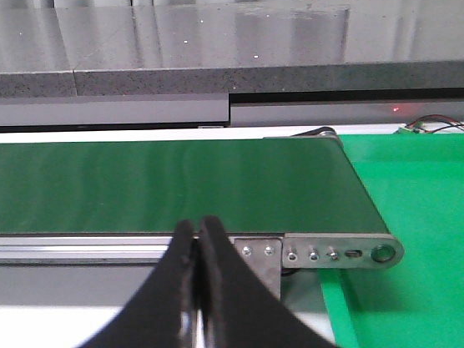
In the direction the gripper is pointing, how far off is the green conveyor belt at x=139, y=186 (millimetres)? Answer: 218 millimetres.
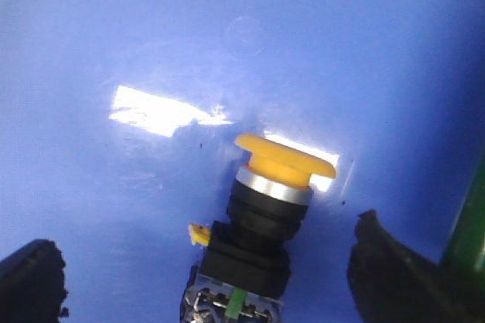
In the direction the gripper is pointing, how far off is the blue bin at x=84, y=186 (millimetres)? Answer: 74 millimetres.
